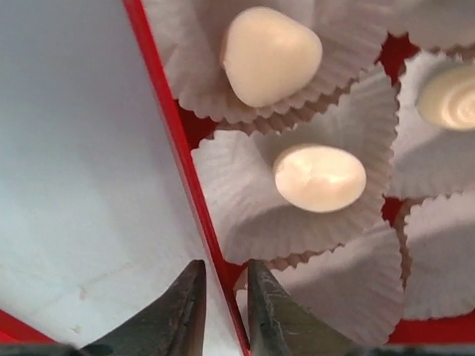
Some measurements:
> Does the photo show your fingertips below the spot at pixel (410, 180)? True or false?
true
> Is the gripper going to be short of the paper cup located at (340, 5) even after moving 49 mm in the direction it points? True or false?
true
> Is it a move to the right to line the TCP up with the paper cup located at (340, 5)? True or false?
true
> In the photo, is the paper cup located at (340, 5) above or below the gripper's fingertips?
above
